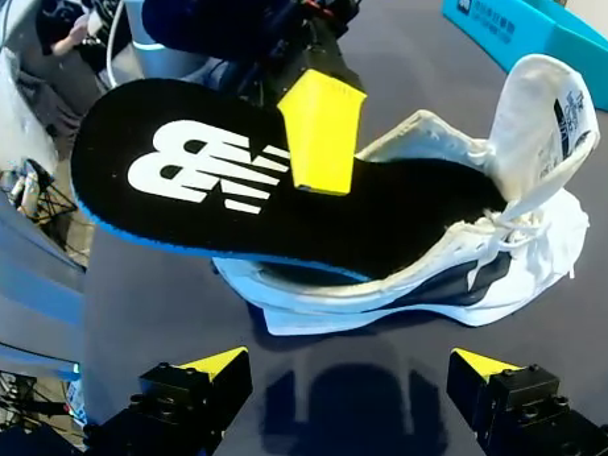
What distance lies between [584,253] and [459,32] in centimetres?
50.0

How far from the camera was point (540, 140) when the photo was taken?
0.090 metres

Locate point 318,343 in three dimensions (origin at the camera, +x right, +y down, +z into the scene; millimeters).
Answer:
(9, 85, 193)

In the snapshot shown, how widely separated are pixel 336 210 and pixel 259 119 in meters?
0.045

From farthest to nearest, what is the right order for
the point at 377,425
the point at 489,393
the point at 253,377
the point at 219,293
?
the point at 219,293
the point at 253,377
the point at 377,425
the point at 489,393

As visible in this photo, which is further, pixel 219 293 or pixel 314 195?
pixel 219 293

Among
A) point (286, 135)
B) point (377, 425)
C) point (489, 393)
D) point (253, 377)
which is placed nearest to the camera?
point (489, 393)

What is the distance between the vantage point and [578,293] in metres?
0.159

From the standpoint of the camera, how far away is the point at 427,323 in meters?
0.184

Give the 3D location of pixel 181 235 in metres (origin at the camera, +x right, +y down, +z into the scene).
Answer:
(-0.034, 0.001, 0.072)

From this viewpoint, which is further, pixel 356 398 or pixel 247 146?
pixel 356 398

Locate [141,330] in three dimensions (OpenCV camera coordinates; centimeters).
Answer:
(-16.1, 9.2, 22.3)

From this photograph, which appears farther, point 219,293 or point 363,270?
point 219,293

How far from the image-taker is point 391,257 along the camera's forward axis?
4.52 inches

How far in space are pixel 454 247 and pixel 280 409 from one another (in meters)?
0.167

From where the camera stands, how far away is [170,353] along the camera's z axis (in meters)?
0.208

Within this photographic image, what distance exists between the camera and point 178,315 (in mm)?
223

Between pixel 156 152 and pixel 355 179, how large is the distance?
77 millimetres

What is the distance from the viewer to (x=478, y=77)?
0.319 metres

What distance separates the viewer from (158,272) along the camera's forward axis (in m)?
0.248

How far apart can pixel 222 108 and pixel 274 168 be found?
0.094ft

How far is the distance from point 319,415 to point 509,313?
0.164 m

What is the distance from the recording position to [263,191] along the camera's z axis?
0.089 meters
